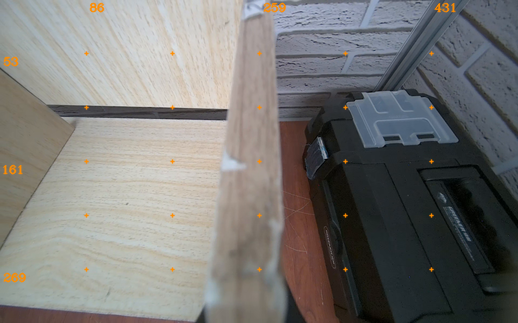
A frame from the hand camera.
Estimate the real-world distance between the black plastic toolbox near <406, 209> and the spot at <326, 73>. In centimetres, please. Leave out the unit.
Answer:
31.3
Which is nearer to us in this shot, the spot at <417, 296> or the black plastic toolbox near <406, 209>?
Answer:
spot at <417, 296>
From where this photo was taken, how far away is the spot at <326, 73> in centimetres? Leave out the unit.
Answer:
41.2
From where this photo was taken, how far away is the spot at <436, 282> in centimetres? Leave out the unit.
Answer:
17.7
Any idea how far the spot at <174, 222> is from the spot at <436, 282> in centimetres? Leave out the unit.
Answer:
25.0
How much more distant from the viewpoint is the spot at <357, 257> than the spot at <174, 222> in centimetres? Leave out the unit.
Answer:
9.2
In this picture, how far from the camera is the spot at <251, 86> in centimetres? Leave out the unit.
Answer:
5.9
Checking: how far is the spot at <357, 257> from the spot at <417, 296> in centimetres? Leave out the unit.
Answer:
6.0
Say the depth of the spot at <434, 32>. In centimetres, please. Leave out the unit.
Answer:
32.1
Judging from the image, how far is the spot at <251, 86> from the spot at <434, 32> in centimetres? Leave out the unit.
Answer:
45.7
